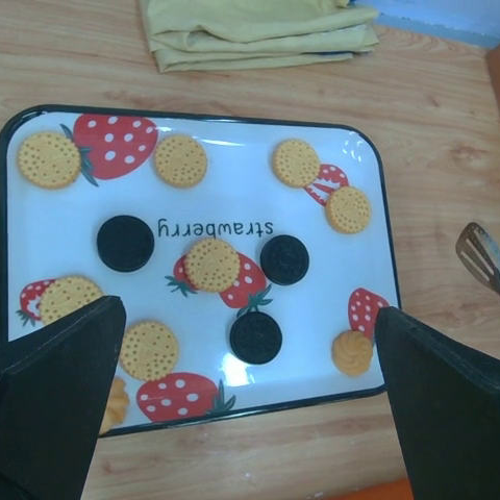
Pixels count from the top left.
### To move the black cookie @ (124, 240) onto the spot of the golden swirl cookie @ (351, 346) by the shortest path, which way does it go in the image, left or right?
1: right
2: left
1: right

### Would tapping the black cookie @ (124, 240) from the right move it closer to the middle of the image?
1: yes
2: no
2: no

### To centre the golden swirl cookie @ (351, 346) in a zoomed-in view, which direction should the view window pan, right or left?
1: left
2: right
2: right

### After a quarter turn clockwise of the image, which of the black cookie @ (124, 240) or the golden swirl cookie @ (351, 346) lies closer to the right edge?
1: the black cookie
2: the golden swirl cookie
1: the black cookie

